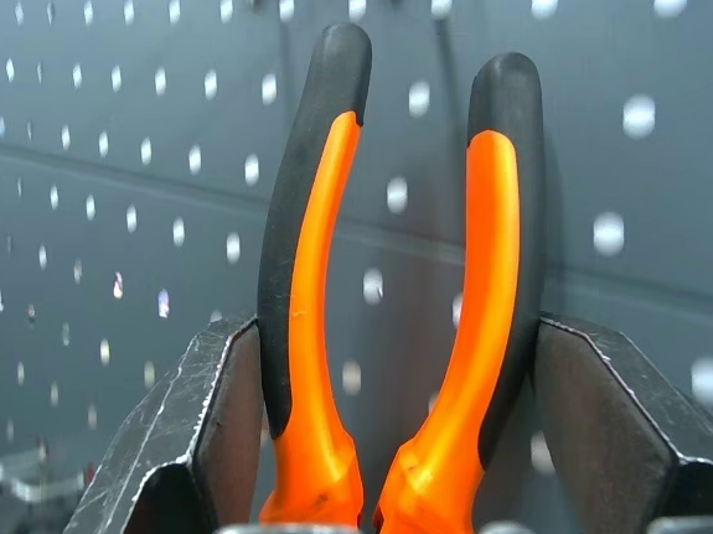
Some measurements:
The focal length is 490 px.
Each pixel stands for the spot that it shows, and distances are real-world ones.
**Question:** What is the Euclidean distance between the point at (158, 165) and the point at (93, 385)?
**Answer:** 8 cm or so.

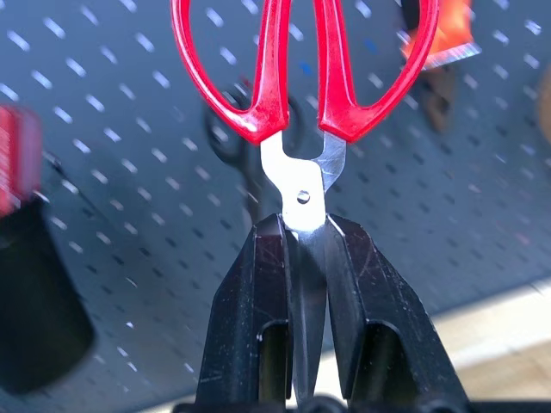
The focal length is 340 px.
**Question:** What is the Euclidean distance between the point at (21, 54) and the point at (107, 84)?
**Answer:** 5 cm or so.

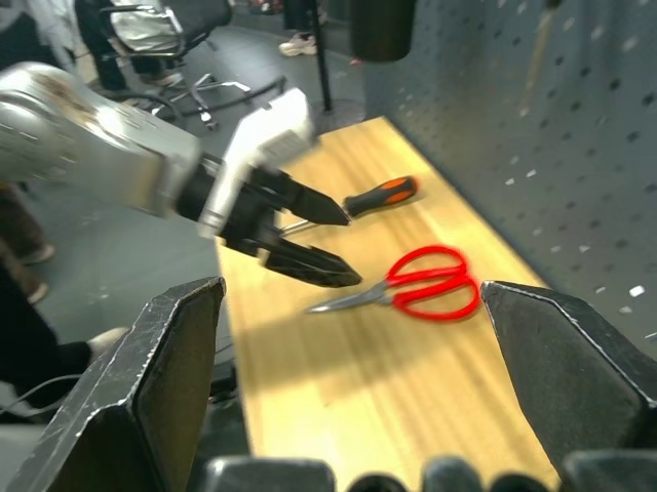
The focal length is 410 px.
**Question:** What is the Euclidean distance between the point at (615, 170) and the point at (559, 59)?
**Answer:** 9 cm or so.

